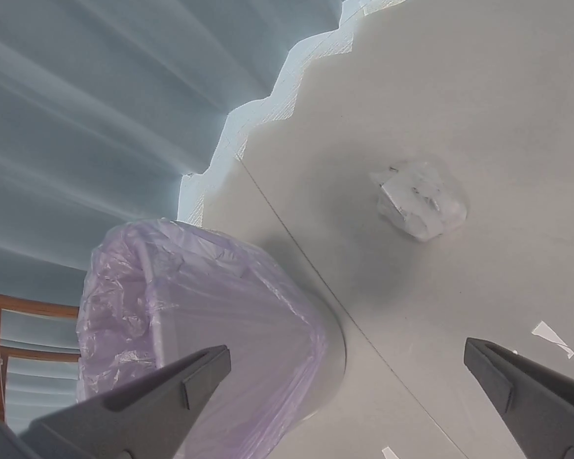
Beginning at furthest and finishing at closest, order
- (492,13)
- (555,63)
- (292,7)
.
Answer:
(292,7) → (492,13) → (555,63)

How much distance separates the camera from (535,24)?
20.9 centimetres

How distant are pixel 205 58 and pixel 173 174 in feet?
0.884

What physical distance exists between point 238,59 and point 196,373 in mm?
530

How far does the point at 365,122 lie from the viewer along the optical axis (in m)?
0.379

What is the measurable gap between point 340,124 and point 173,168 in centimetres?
40.6

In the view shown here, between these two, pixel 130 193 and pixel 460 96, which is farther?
pixel 130 193

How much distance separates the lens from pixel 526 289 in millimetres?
180

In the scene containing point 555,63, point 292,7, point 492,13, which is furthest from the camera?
point 292,7

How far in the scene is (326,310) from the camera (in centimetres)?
33.4

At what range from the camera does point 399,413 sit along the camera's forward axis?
0.228 m

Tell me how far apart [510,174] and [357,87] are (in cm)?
30.5

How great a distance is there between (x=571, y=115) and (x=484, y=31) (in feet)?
0.712

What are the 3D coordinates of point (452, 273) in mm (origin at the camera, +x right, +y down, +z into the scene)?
(180, 51, 240)

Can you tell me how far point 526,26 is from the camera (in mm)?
220

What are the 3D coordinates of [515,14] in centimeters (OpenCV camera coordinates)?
(36.5, -38.1, 23.5)

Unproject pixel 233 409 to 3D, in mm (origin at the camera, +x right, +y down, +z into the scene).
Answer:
(-37, 106, 136)

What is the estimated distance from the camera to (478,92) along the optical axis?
10.42 inches

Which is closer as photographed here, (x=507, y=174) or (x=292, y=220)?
(x=507, y=174)

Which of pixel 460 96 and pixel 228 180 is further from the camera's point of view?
pixel 228 180

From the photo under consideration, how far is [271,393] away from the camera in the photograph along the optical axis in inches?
5.93

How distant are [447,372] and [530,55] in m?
0.454

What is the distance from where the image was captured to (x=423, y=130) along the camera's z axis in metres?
0.309
